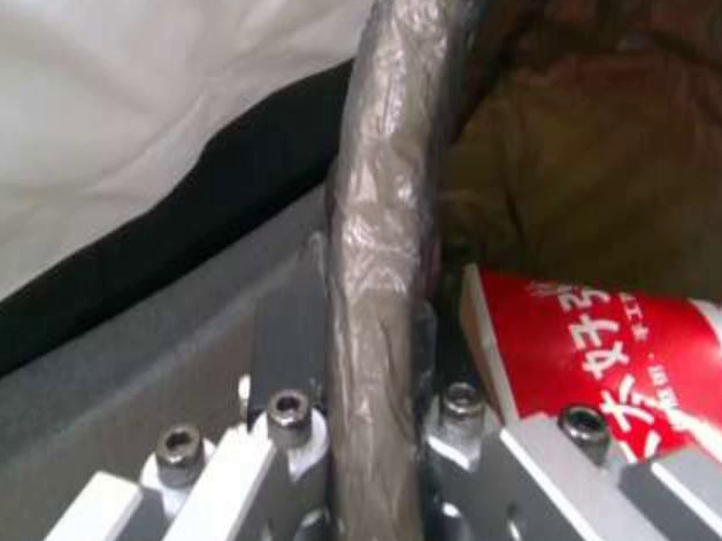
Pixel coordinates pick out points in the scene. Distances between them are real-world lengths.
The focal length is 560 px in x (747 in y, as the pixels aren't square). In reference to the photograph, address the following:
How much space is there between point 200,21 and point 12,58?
0.093 metres

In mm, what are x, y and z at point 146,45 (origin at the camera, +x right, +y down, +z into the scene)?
(-97, -77, 243)

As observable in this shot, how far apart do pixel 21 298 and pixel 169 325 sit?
102 mm

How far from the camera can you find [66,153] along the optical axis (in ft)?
0.777

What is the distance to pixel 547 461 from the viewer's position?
0.085 m

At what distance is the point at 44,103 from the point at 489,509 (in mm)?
209

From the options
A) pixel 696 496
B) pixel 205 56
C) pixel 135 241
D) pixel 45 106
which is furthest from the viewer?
pixel 135 241

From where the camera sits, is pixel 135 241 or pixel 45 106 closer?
pixel 45 106

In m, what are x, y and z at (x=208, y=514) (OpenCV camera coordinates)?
(-0.022, 0.026, 0.078)

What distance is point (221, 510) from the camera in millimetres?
78

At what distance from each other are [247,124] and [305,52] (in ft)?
0.251

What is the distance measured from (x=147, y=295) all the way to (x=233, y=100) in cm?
14.8

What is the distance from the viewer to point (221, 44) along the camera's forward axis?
0.288 m

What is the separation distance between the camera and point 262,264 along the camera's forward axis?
45.0cm

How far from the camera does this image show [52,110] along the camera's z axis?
0.720 feet

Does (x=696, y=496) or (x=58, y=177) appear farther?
(x=58, y=177)

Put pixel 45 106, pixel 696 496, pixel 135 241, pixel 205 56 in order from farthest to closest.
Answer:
pixel 135 241 > pixel 205 56 > pixel 45 106 > pixel 696 496

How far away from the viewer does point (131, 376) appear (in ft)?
1.222

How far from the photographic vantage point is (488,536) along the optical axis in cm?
9.5

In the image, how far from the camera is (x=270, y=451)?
8.7 cm

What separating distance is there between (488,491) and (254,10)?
0.248 metres

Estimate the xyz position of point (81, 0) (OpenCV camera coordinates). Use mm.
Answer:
(-110, -80, 206)
